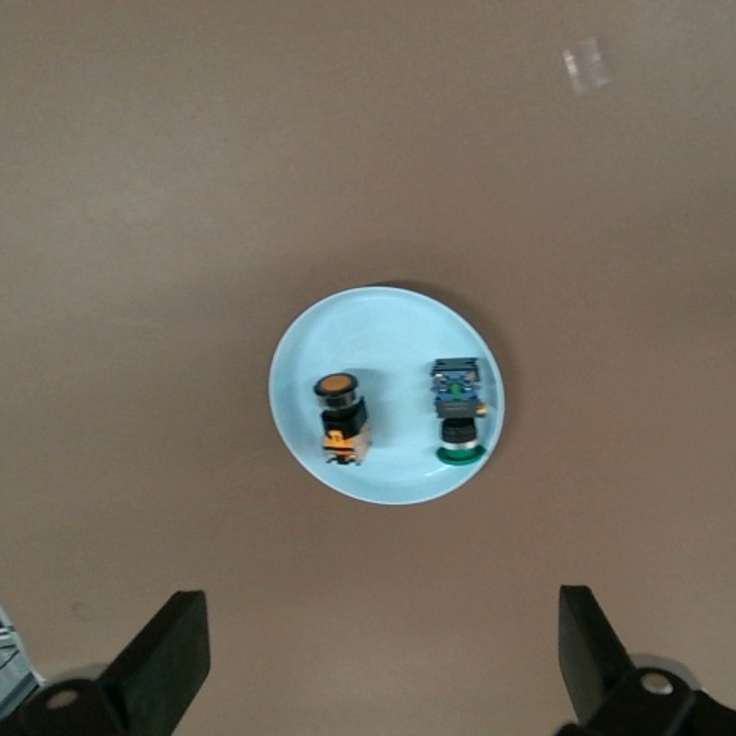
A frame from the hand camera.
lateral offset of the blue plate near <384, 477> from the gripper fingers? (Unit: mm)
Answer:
25 millimeters left, roughly.
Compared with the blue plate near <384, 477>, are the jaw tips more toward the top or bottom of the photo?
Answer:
The jaw tips are closer to the bottom edge than the blue plate near <384, 477>.
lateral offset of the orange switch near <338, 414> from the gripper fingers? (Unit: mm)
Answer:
57 millimeters left, roughly.
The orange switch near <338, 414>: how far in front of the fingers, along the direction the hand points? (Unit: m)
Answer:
About 0.292 meters along the axis.
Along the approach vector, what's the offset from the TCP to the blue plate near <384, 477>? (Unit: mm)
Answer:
Close to 335 millimeters.
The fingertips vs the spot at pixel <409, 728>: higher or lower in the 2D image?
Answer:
The fingertips are higher in the 2D image.
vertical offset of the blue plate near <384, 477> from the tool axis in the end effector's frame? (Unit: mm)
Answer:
Move 54 millimeters down.
